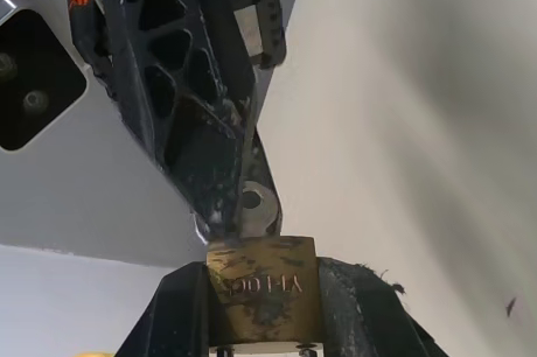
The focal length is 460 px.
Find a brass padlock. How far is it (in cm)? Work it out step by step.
Location: (264, 278)
Endpoints: (217, 296), (319, 293)
Size in pixels = √((319 - 217)² + (296 - 293)²) = 102 px
Real size ≈ 2.0 cm
Distance = focal length × real size / size in pixels = 460 × 2.0 / 102 = 9.0 cm
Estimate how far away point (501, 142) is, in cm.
18.7
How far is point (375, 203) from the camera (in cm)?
28.5
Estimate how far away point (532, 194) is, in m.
0.167
